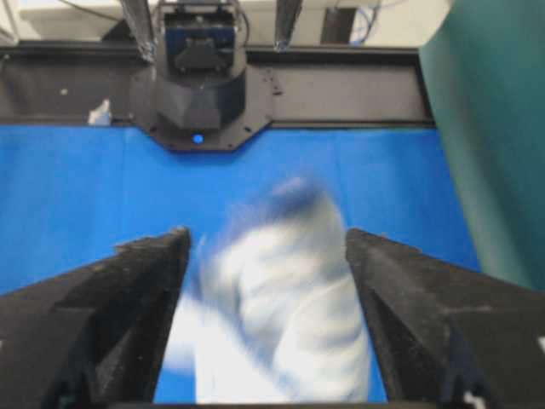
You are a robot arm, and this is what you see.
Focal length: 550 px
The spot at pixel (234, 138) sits sixty-seven centimetres from the camera.
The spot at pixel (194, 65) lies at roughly sixty-two centimetres from the camera.
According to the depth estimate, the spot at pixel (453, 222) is sixty-six centimetres from the camera.
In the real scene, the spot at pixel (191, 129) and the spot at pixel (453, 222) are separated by thirty-four centimetres, point to point.
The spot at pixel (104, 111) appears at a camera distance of sixty-nine centimetres.
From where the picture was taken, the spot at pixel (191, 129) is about sixty-seven centimetres away.
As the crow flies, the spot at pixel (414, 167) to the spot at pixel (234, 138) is twenty-three centimetres.
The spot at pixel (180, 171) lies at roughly sixty-six centimetres from the camera.
